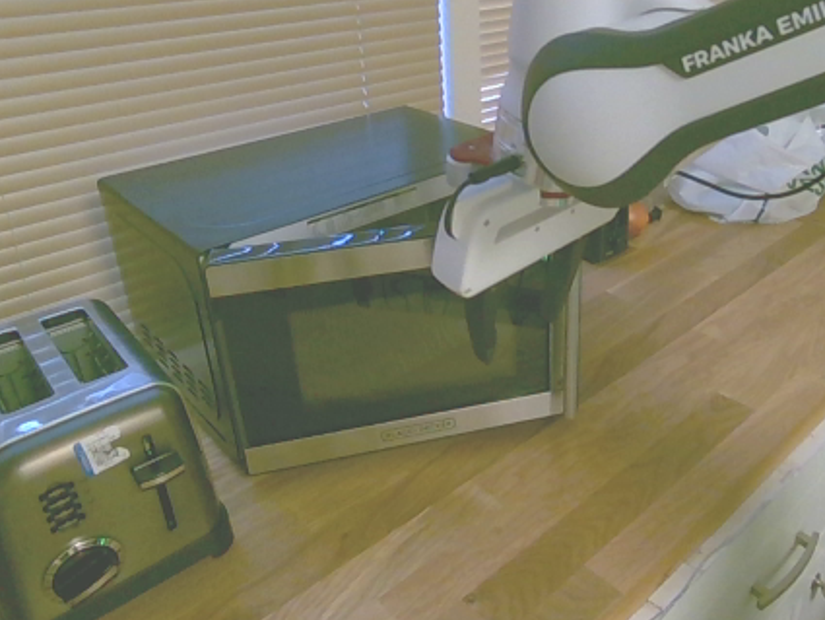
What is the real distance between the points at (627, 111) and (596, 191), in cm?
5.0
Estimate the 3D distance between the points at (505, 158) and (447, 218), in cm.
6.5
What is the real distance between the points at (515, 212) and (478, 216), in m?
0.038
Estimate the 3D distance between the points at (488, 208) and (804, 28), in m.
0.255
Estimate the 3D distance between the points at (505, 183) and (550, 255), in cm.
14.2
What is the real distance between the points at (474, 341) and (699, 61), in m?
0.353
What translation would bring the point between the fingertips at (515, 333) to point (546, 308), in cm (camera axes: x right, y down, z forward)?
2.9, -2.1, 2.2
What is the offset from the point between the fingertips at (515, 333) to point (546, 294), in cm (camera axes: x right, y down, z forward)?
2.8, -3.4, 1.6
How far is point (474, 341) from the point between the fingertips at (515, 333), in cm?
5.2
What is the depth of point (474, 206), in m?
0.539
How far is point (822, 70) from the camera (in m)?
0.349
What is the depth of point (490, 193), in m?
0.550
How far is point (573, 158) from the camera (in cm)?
41.7
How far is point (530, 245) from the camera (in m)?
0.601
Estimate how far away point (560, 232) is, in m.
0.625
